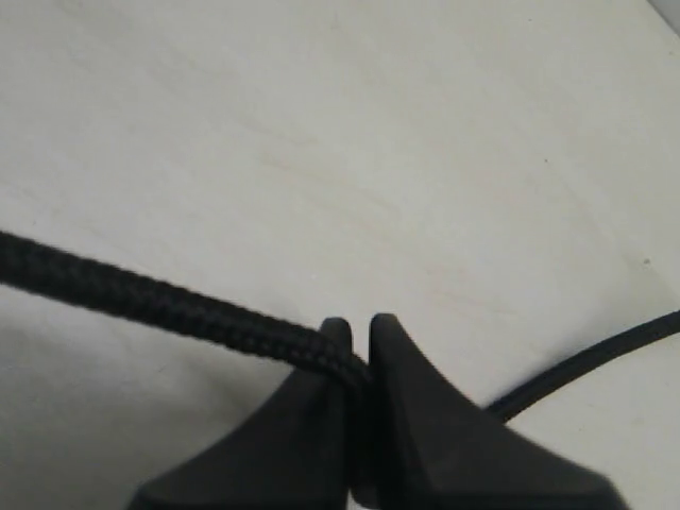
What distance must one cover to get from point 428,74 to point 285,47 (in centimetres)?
5.7

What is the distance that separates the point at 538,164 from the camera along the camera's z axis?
0.688 feet

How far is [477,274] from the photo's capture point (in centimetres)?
17.8

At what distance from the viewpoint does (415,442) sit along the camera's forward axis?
67mm

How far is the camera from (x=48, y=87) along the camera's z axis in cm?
12.9

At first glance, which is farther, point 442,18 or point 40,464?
point 442,18

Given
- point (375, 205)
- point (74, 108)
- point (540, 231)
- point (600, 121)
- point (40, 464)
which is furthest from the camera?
point (600, 121)

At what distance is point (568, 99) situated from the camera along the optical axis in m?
0.232

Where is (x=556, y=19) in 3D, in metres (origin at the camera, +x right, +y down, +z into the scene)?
(0.101, -0.099, 0.245)

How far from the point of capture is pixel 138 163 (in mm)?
134

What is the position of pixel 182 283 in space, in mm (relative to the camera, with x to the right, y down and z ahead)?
(-39, 12, 131)

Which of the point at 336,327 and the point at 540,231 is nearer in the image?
the point at 336,327

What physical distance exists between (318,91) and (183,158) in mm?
51

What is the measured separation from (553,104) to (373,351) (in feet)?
0.553

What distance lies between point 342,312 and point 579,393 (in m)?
0.096

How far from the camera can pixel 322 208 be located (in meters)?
0.157

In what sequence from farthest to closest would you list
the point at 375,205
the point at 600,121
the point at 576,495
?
the point at 600,121
the point at 375,205
the point at 576,495

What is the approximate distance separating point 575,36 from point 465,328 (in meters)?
0.163

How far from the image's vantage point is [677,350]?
0.217 meters

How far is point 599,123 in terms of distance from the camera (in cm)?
23.8

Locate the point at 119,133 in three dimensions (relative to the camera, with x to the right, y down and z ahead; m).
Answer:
(-0.056, -0.026, 0.134)

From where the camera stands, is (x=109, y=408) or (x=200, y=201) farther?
(x=200, y=201)

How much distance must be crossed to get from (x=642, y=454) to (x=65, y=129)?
215mm
